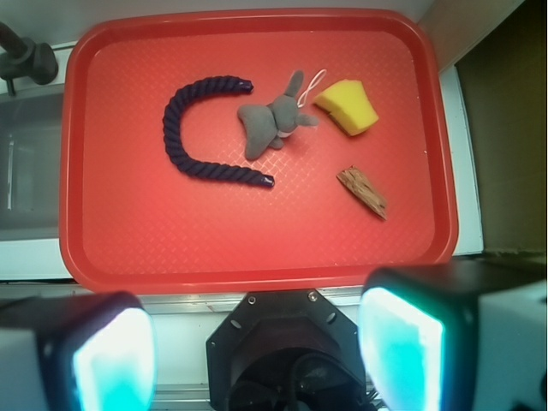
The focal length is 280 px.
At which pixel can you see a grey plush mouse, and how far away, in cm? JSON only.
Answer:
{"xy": [269, 123], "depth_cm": 26.4}

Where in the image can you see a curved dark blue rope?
(173,137)

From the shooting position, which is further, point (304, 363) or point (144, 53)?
point (144, 53)

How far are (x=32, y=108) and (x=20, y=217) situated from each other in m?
0.13

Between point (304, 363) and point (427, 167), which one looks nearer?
point (304, 363)

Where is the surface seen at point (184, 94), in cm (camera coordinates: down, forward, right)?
(-11.6, 28.1, -7.6)

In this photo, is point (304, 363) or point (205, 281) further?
point (205, 281)

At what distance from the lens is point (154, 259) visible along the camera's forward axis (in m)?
0.28

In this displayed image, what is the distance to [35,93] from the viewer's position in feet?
1.01

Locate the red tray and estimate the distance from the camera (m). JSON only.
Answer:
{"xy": [170, 248], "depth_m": 0.286}

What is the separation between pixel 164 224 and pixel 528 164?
358 millimetres

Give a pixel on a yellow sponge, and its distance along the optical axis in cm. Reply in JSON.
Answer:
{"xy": [348, 106], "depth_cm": 27.1}

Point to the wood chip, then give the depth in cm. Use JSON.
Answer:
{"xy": [363, 191], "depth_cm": 27.5}

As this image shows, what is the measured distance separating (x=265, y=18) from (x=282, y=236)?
23.4cm

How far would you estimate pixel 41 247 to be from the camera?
29.4 cm

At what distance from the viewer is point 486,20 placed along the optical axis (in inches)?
8.67

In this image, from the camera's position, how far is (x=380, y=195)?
0.28 metres

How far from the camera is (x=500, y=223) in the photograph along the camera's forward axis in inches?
11.03

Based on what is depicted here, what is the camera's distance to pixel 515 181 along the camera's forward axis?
25.9 centimetres

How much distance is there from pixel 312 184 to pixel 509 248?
0.711 ft

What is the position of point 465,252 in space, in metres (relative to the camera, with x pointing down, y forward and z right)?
(0.047, 0.297, 0.225)

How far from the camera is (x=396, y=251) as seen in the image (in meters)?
0.29
